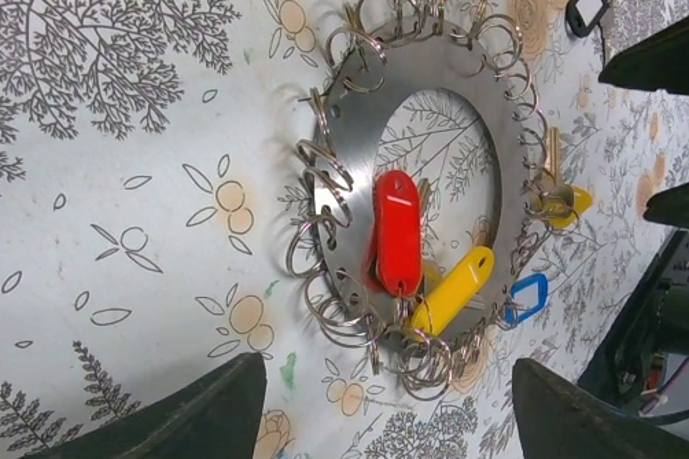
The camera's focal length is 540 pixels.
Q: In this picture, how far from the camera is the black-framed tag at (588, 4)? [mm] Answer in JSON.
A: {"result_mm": 310}
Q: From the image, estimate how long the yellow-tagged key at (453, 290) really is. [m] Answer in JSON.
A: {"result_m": 0.047}
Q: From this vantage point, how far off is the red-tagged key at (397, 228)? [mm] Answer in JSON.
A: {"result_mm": 203}
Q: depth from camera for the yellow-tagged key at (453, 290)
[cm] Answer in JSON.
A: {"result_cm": 21.9}
